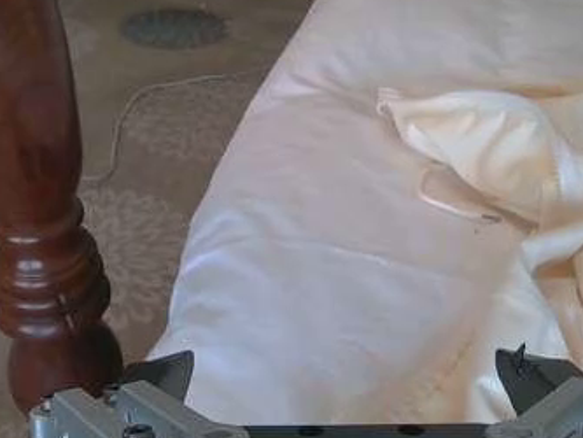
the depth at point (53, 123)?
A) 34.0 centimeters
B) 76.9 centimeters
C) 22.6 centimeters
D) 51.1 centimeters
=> D
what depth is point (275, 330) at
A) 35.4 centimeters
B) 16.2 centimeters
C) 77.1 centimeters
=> A
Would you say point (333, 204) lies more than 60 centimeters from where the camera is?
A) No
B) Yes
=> A
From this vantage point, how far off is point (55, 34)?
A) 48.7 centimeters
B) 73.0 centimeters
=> A
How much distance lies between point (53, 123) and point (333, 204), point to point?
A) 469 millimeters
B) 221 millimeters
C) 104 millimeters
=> B
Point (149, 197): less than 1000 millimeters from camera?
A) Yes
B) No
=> B
